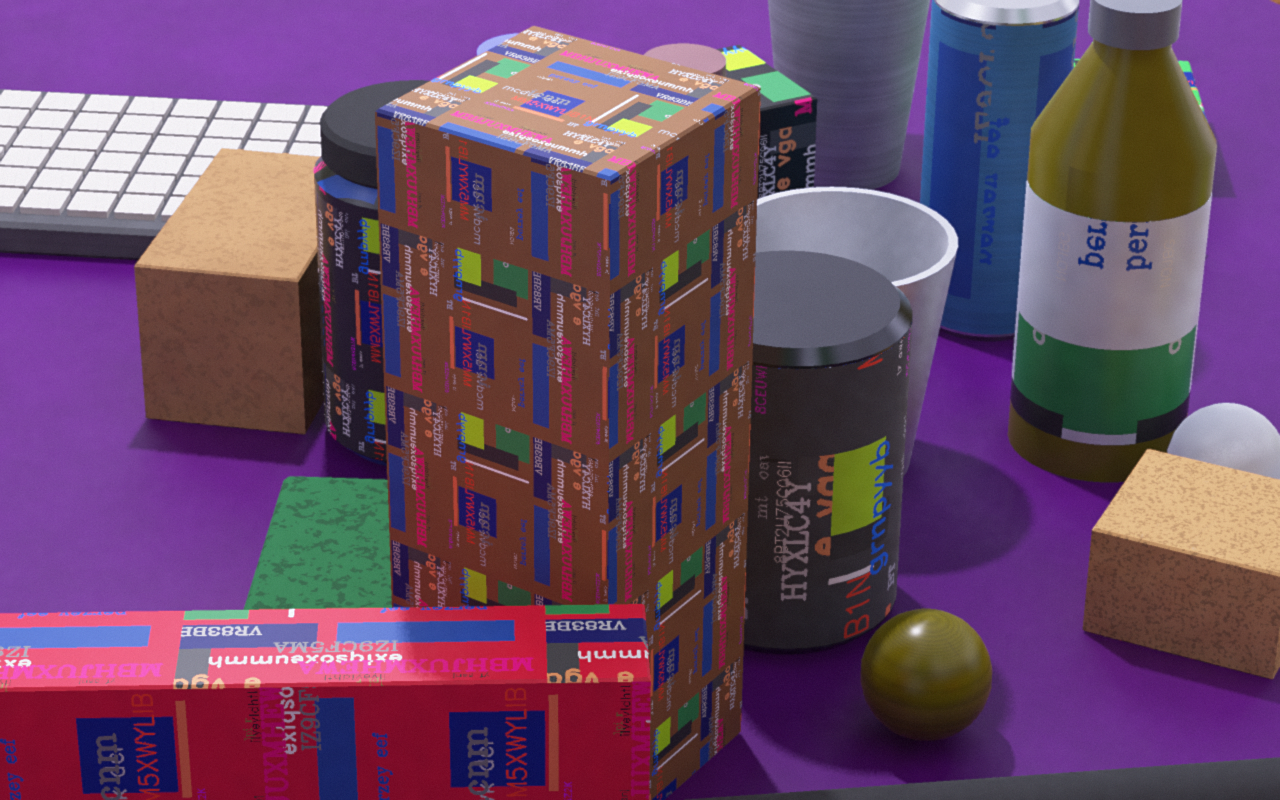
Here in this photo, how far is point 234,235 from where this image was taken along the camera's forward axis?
1.11 metres

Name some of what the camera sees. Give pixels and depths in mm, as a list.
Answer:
- bottle (1112,252): 1040 mm
- box (235,299): 1084 mm

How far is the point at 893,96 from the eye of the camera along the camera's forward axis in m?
1.27

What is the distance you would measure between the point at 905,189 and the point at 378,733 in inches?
21.30

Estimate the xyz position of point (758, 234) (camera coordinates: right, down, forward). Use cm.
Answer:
(4.1, -5.7, 107.9)

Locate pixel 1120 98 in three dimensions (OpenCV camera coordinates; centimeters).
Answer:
(15.8, -9.9, 102.7)

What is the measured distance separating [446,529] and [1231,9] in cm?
71.2

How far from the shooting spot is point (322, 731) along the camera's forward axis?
2.656 ft

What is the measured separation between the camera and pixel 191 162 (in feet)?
4.16

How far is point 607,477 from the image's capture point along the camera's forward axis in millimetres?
836

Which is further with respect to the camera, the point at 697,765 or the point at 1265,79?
the point at 1265,79

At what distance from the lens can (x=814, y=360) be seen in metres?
0.93

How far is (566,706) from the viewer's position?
809 millimetres

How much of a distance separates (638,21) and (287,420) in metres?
0.41

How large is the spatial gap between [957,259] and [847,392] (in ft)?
0.75

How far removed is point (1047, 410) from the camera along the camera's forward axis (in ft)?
3.54

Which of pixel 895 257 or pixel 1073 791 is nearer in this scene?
pixel 1073 791

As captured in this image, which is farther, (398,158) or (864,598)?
(864,598)
